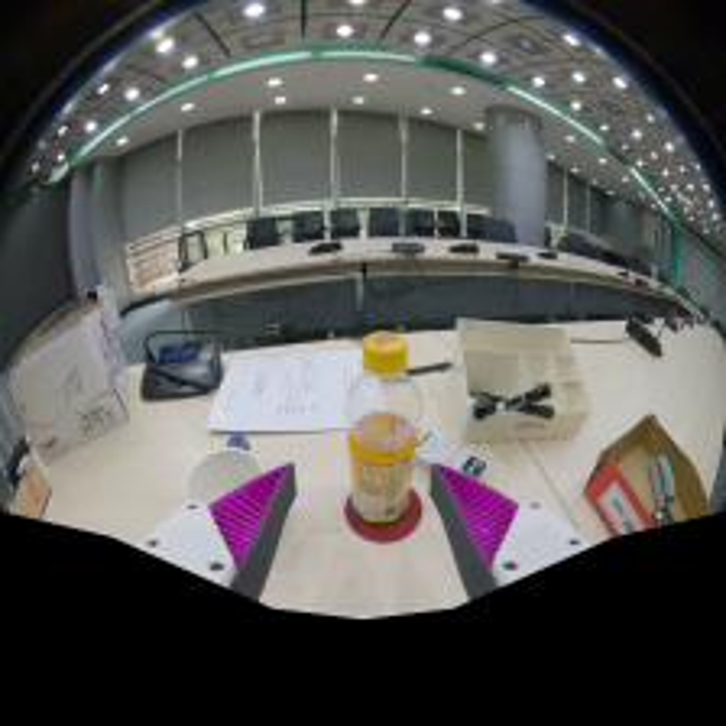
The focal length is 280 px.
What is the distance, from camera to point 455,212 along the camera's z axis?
498.1 cm

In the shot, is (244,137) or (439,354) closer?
(439,354)

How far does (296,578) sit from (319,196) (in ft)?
17.137

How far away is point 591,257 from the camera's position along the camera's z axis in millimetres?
2664

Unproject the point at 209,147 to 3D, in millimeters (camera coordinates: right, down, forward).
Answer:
(-2620, -3640, 3123)

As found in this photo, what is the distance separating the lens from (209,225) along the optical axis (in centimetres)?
388.7

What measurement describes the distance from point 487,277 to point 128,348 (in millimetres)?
3767

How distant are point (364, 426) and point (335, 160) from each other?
17.438ft

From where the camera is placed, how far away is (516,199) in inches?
126.54

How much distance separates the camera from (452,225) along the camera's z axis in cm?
507.2

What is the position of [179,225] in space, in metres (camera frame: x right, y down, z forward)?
(-3.156, -2.352, 3.656)

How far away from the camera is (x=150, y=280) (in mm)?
3915

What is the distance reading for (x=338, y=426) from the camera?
16.09 inches

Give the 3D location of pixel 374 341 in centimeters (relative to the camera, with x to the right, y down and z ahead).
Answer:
(0.7, -1.3, 18.9)

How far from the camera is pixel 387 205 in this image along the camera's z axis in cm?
481.3

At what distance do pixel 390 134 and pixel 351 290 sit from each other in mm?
4416

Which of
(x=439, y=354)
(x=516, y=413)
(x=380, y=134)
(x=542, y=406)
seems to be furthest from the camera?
(x=380, y=134)

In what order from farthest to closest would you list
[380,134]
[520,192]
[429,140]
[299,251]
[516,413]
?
[429,140], [380,134], [520,192], [299,251], [516,413]

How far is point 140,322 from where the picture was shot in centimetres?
316.0

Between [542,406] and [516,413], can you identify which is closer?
[542,406]

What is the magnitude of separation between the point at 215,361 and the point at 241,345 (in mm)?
1442

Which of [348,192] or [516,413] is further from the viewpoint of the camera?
[348,192]

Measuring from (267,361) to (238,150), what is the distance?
4931 millimetres
